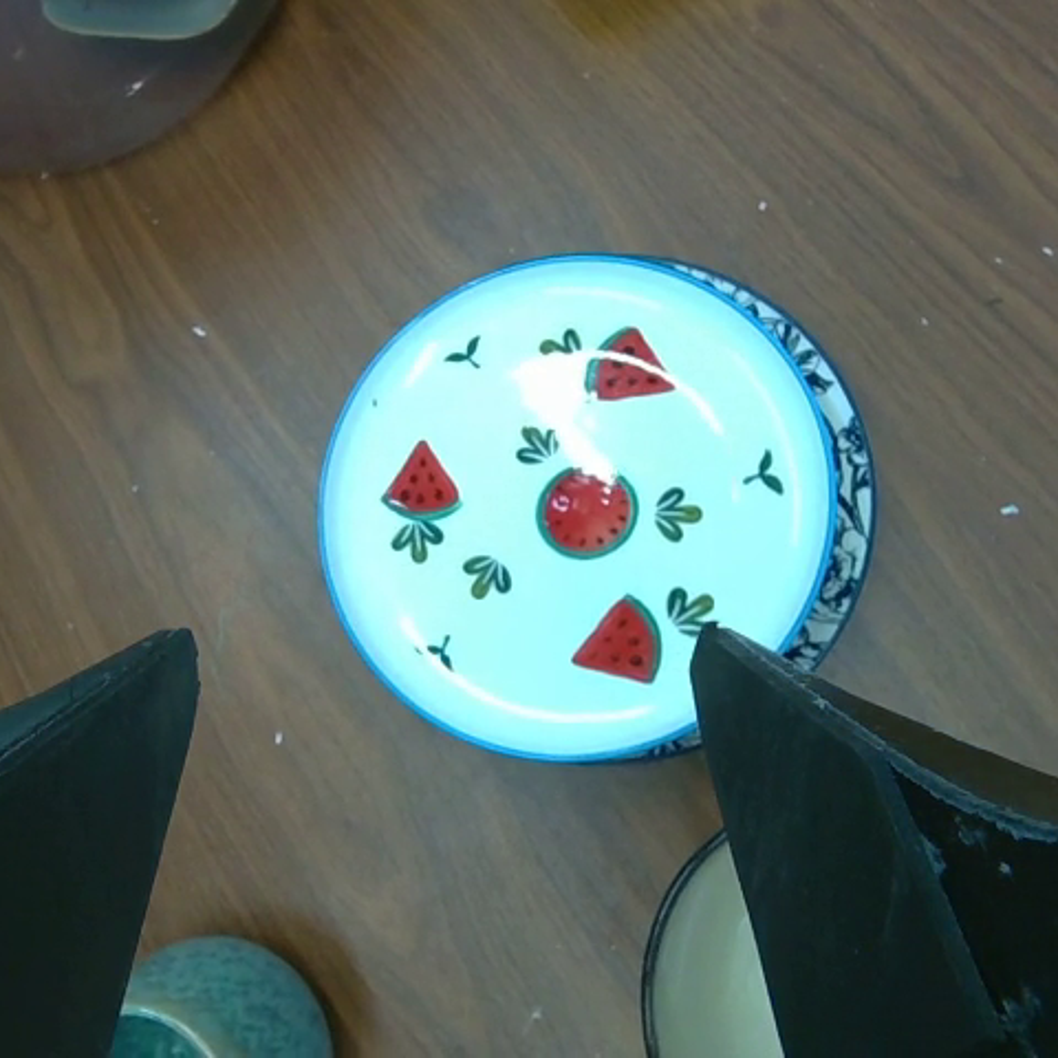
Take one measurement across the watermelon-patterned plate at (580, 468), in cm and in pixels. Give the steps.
Real size ≈ 20.5 cm
Opposite edges: (382, 676), (771, 330)
Size in the image = √((771 - 382)² + (676 - 330)²) = 521 px
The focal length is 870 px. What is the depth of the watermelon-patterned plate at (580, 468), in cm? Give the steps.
Depth = focal length × real size / size in the image = 870 × 20.5 / 521 = 34.2 cm
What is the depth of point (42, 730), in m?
0.096
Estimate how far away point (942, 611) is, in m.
0.345
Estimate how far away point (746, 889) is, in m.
0.124
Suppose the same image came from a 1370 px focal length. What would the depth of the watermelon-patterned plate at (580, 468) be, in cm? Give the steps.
Depth = focal length × real size / size in the image = 1370 × 20.5 / 521 = 53.9 cm
